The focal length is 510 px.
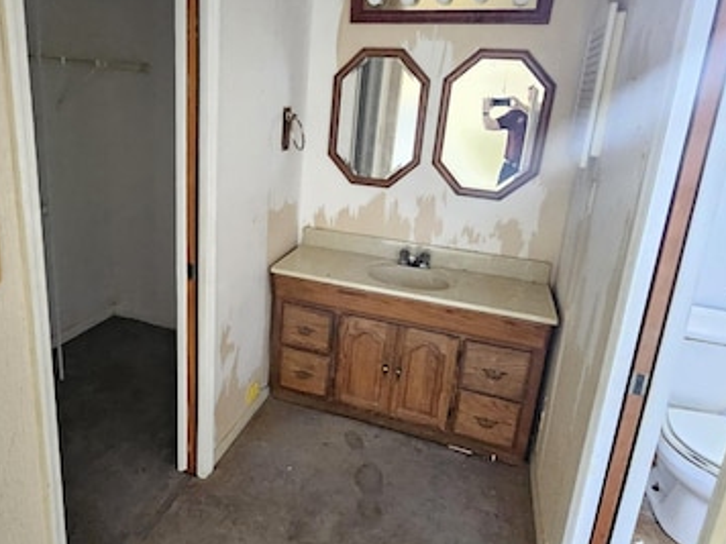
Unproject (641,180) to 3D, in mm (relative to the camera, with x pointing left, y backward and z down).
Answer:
(-665, -1377, -235)

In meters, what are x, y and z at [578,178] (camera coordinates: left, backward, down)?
(-0.90, -2.39, -0.42)

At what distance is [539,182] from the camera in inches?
99.2

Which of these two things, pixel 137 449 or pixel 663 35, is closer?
pixel 663 35

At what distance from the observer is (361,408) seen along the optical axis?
258cm

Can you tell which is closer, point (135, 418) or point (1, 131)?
point (1, 131)

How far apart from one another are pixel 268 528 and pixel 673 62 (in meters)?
1.89

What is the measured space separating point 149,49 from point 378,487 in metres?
2.59

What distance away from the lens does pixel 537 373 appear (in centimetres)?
231

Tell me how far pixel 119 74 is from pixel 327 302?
187 centimetres

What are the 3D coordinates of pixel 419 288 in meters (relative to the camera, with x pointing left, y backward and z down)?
(-0.24, -2.59, 0.07)

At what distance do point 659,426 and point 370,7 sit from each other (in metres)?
2.05

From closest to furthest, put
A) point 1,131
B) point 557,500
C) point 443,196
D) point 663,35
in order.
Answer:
point 1,131
point 663,35
point 557,500
point 443,196

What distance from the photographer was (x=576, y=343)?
6.14ft

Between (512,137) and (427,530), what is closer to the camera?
(427,530)

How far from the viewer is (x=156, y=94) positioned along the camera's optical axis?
284cm

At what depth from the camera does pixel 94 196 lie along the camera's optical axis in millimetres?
2956

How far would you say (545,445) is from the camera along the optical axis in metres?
2.19

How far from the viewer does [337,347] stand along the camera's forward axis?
2493 millimetres

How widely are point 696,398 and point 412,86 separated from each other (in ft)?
5.76

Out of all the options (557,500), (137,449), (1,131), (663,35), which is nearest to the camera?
(1,131)

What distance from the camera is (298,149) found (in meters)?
2.57

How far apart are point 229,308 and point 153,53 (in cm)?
172
